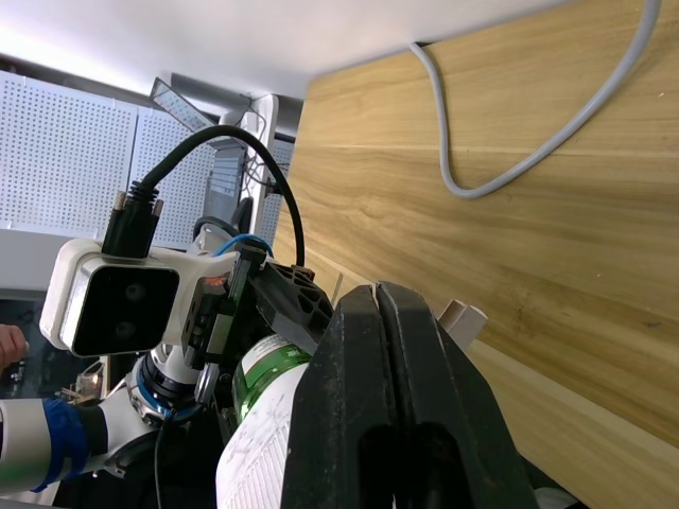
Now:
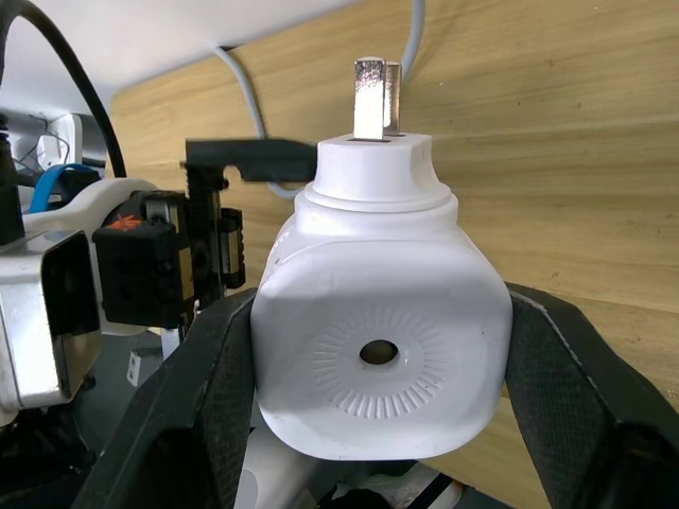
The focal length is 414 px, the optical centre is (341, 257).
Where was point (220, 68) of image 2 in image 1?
[412, 63]
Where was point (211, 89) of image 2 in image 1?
[400, 83]
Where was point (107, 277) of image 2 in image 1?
moved
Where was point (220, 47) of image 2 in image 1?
[415, 42]
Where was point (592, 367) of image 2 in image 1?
on the gripper
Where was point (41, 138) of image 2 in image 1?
[246, 114]
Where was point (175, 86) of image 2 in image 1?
[366, 77]
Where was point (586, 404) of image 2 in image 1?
on the gripper
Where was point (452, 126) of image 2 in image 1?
[665, 144]
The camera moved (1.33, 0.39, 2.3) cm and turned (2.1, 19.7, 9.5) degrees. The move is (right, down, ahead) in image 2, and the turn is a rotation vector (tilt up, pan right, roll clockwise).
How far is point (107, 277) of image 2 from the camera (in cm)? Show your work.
Same point in image 1: it moved, so can't triangulate
Depth by eye: about 14.0 cm
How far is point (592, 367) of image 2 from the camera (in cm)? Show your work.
Same point in image 1: it moves with the camera, so can't triangulate
Depth by eye: about 6.3 cm
